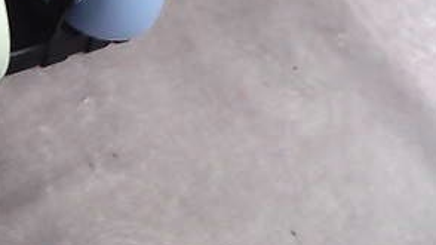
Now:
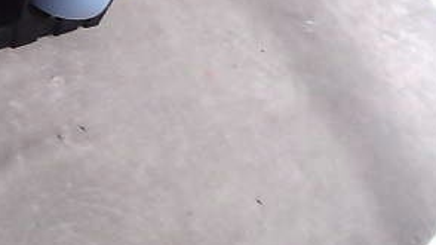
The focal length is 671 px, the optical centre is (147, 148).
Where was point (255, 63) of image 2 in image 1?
[288, 81]
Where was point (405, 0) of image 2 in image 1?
out of view
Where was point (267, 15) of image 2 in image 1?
[299, 29]
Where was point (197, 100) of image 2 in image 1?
[231, 122]
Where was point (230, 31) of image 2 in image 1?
[263, 47]
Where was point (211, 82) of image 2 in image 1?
[244, 102]
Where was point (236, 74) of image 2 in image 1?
[269, 94]
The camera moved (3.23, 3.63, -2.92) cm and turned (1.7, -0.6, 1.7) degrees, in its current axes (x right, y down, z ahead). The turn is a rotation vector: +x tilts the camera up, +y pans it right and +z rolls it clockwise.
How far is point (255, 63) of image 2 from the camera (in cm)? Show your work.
Match in image 1: (288, 81)
Lens distortion: small
Corrected for the turn = (288, 81) rotated by (-1.7, 0.6, -1.7) degrees = (293, 97)
Parallax in x = 293 - 255 = 38 px
Pixels from centre = 293 - 147 = 146 px
Depth = (focal length × move right - pixels from centre × move ahead) / parallax = (671 × 3.23 - 146 × (-2.92)) / 38 = (2167.33 - (-426.32)) / 38 = 2593.65 / 38 = 68.3 cm
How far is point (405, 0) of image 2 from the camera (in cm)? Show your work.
Match in image 1: out of view, so can't triangulate
Estimated depth ≈ 90.9 cm
